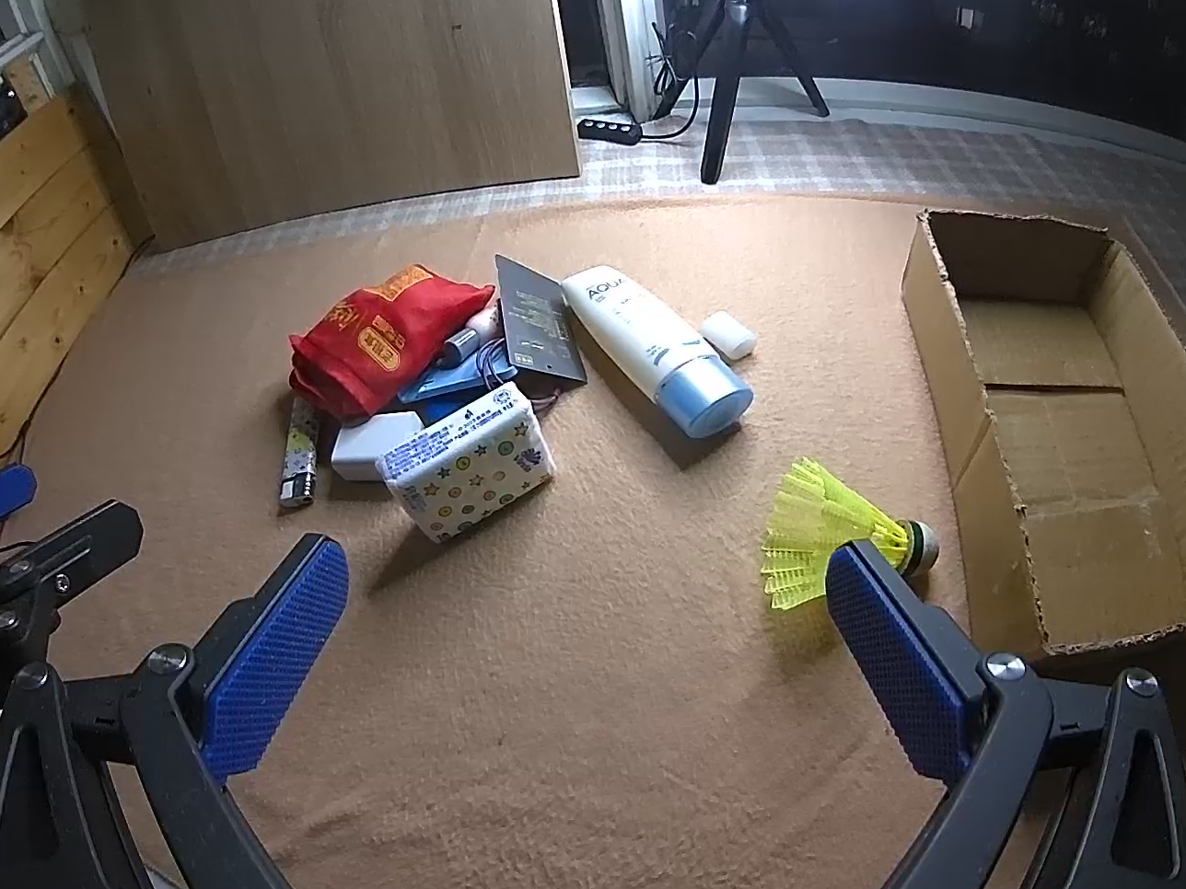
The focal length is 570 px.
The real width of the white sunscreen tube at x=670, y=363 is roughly 4 centimetres.
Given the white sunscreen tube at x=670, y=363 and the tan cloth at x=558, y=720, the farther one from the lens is the white sunscreen tube.
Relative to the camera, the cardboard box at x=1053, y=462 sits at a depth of 23 centimetres.
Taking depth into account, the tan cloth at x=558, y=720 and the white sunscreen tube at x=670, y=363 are 18 centimetres apart.
